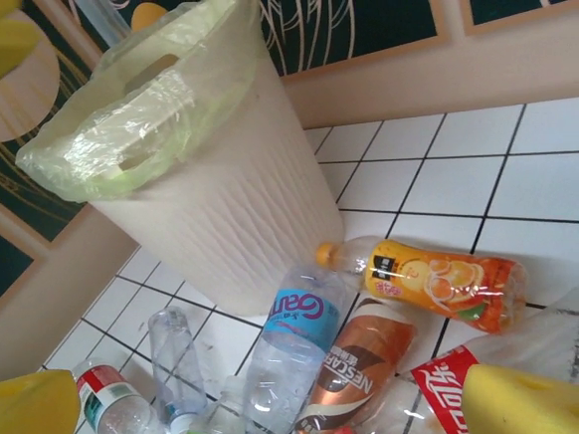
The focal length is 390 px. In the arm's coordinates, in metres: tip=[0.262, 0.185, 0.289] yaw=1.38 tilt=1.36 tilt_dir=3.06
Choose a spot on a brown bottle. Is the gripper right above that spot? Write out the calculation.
Brown bottle: pixel (364, 369)
Where the gripper would land: below the image
Error right in the image ≈ -0.027 m
Error up in the image ≈ 0.133 m
Image right, in the arm's axes = (cos(yaw), sin(yaw)) = (cos(1.38), sin(1.38)) = (0.190, 0.982)
Image up, in the arm's axes = (-sin(yaw), cos(yaw)) = (-0.982, 0.190)
Move = error right × image right + error up × image up = -0.027 × (0.190, 0.982) + 0.133 × (-0.982, 0.190) = (-0.136, -0.001) m
Target = tip + move = (0.262, 0.185) + (-0.136, -0.001) = (0.126, 0.184) m
Distance to move = √((-0.136)² + (-0.001)²) = 0.136 m
Lined up (within 0.02 m)? 0.136 ≥ 0.02, so no
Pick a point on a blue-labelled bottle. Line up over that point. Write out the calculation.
Blue-labelled bottle: pixel (289, 339)
Where the gripper would land: below the image
Error right in the image ≈ -0.086 m
Error up in the image ≈ 0.176 m
Image right, in the arm's axes = (cos(yaw), sin(yaw)) = (cos(1.38), sin(1.38)) = (0.190, 0.982)
Image up, in the arm's axes = (-sin(yaw), cos(yaw)) = (-0.982, 0.190)
Move = error right × image right + error up × image up = -0.086 × (0.190, 0.982) + 0.176 × (-0.982, 0.190) = (-0.189, -0.051) m
Target = tip + move = (0.262, 0.185) + (-0.189, -0.051) = (0.073, 0.134) m
Distance to move = √((-0.189)² + (-0.051)²) = 0.196 m
Already lined up (within 0.02 m)? 0.196 ≥ 0.02, so no
